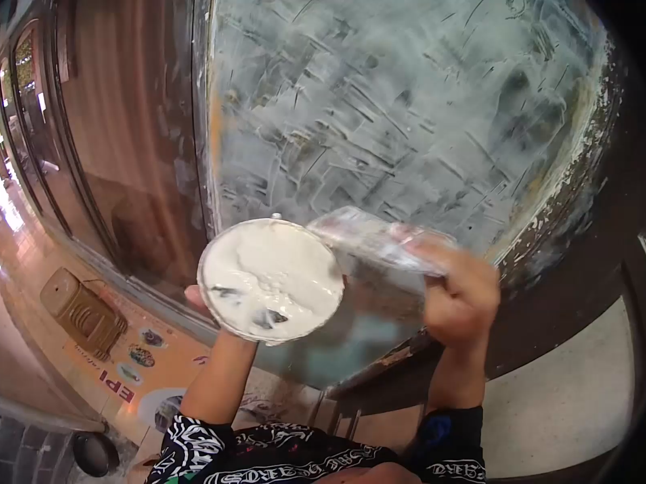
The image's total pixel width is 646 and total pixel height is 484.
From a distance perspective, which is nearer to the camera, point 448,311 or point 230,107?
point 448,311

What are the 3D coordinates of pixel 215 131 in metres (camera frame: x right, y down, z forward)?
(-0.180, -0.194, 0.368)

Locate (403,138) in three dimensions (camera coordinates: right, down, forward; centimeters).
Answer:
(11.4, -14.1, 31.0)

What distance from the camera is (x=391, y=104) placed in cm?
28.1

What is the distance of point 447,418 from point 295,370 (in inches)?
43.15

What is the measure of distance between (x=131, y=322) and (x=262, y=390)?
1058 millimetres

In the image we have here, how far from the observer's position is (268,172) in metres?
0.41

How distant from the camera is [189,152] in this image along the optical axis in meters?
0.42

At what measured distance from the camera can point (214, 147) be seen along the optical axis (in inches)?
15.48

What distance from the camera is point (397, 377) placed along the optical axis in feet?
3.80

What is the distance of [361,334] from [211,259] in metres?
0.56

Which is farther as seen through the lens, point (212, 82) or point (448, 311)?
point (212, 82)

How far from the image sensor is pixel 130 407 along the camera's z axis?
909 mm

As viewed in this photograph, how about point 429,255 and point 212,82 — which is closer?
point 429,255

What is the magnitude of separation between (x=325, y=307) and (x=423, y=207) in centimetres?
24.0

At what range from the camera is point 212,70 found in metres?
0.29

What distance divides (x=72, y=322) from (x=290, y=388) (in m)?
1.40

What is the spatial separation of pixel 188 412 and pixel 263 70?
535 mm

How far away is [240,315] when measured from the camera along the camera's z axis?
0.742 feet

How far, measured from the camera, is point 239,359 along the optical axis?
0.995 feet

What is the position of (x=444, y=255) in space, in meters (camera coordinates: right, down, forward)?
(0.087, 0.009, 0.162)
